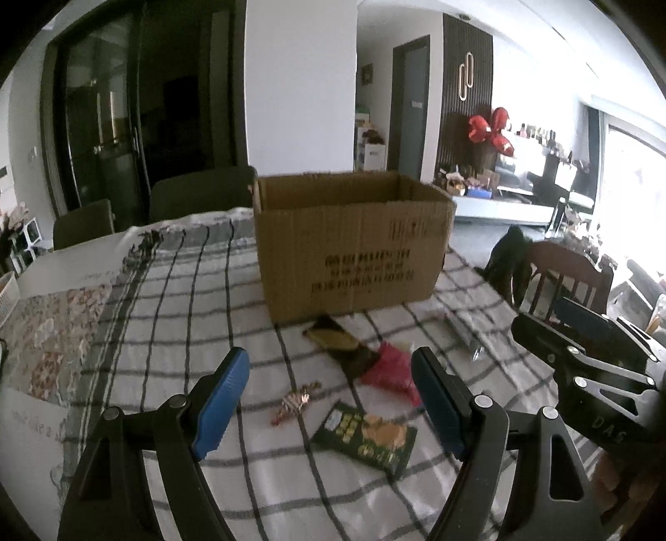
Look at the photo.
Seen from the camera, the checked cloth at (x=175, y=316) lies at a depth of 31.7 centimetres.
The distance from the camera to the spot at (x=381, y=153) is 319.5 centimetres.
The spot at (x=287, y=227) has a depth from the camera of 23.4 centimetres.
Comparing the spot at (x=185, y=408) and the spot at (x=411, y=408), the more distant object is the spot at (x=411, y=408).
From the lens, the spot at (x=293, y=191) is about 34.9 centimetres away.
Between the spot at (x=428, y=427) and the spot at (x=445, y=395), the one that comes first in depth is the spot at (x=445, y=395).
